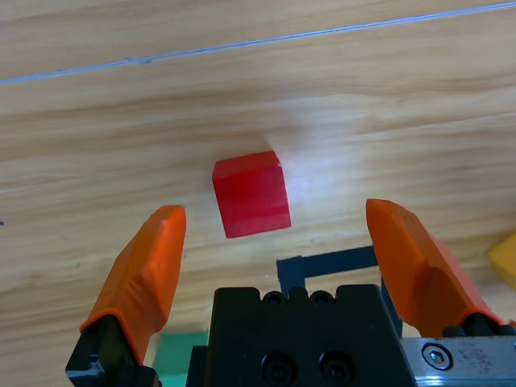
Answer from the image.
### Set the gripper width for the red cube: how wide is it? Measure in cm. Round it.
~4 centimeters

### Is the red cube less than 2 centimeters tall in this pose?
no

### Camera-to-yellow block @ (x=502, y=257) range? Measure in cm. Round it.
~25 centimeters

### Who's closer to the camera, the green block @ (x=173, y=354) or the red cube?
the red cube

